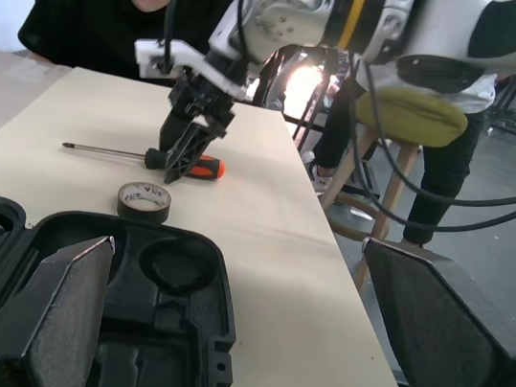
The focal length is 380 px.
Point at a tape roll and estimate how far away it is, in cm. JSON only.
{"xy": [144, 198], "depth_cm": 35.6}
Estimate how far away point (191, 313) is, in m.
0.25
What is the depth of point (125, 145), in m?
0.46
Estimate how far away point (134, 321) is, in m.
0.23
